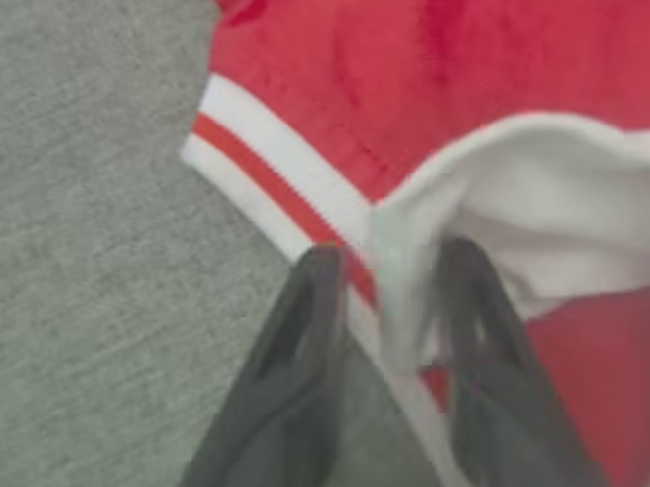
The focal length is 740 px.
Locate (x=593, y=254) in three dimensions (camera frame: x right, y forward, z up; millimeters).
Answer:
(38, 101, -2)

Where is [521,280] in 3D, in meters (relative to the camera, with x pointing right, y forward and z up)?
(0.028, 0.103, -0.005)

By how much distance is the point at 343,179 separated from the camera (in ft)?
0.381

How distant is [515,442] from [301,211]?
57 millimetres

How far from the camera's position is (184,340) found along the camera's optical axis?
114mm

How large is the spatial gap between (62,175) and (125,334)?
34 mm

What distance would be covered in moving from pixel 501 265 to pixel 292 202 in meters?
0.035

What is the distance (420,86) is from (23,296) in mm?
72

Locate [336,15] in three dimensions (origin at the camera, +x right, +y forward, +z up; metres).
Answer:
(0.002, 0.128, 0.040)

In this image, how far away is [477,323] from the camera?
0.085 m

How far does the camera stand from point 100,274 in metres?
0.123

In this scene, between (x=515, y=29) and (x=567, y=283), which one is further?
(x=515, y=29)

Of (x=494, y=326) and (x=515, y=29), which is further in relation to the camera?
(x=515, y=29)

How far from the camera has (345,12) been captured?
128mm

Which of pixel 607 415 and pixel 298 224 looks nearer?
pixel 607 415

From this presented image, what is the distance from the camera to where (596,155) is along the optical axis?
0.326 feet

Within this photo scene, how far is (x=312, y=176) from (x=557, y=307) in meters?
0.043

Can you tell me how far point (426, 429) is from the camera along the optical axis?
100mm

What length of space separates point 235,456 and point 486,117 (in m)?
0.069

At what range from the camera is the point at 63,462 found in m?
0.110

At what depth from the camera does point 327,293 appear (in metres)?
0.091
